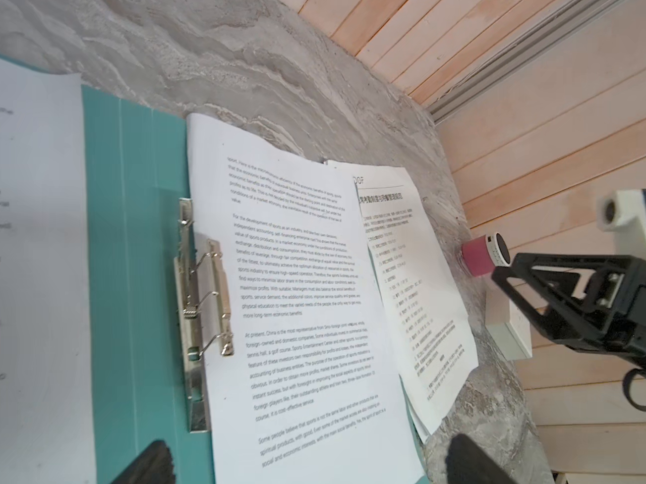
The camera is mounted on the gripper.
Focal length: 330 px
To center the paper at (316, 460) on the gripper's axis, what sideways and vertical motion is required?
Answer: Right 7 millimeters and down 139 millimeters
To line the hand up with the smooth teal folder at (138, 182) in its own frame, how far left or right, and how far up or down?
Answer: Left 107 millimeters and up 36 millimeters
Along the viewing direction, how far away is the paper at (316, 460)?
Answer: Approximately 241 millimeters
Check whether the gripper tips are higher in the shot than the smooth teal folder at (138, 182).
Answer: No
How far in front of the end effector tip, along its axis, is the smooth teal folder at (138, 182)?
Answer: Approximately 153 millimeters
